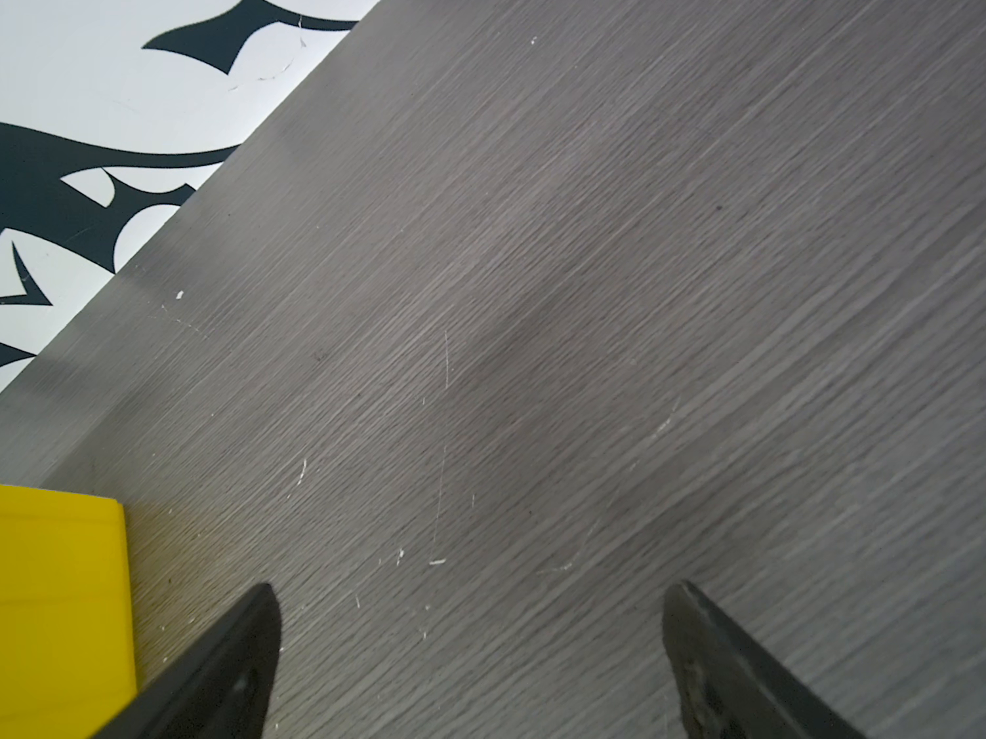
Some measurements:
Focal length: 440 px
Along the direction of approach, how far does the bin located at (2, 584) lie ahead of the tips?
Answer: approx. 69 millimeters
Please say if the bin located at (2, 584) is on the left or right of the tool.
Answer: left
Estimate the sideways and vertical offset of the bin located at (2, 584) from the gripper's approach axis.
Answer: left: 210 millimeters and down: 89 millimeters
